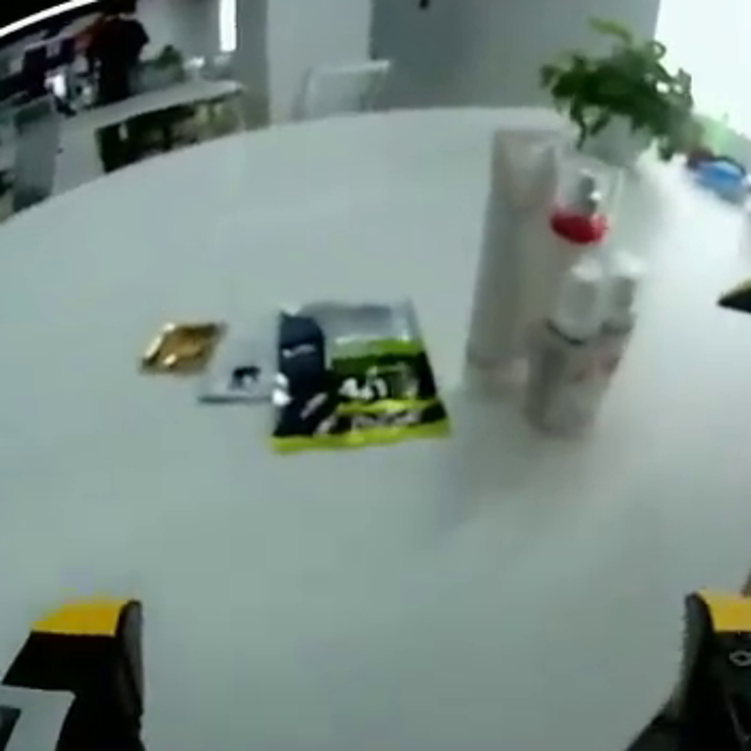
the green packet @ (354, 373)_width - 12 centimeters
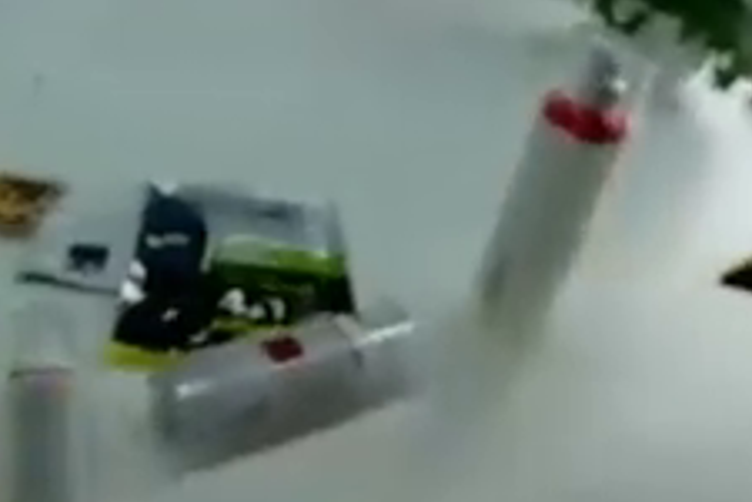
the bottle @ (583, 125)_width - 4 centimeters
